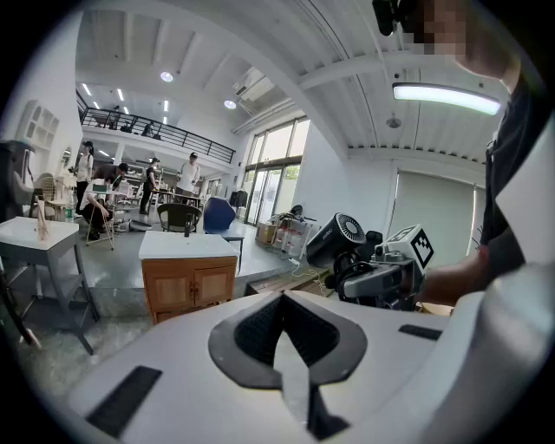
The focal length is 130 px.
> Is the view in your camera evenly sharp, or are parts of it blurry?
Parts are blurry, especially the pale shape close to the camera at the lower right.
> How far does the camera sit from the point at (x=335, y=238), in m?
approx. 0.20 metres
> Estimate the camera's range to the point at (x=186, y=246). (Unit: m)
approx. 0.75 metres
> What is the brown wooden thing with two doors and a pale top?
It is a small cabinet.
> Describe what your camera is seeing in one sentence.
I see a wide fisheye view of a bright, high-ceilinged workshop, with a dark gripper over a white table, a person holding a device with a black-and-white marker on the right, and several people around furniture in the background.
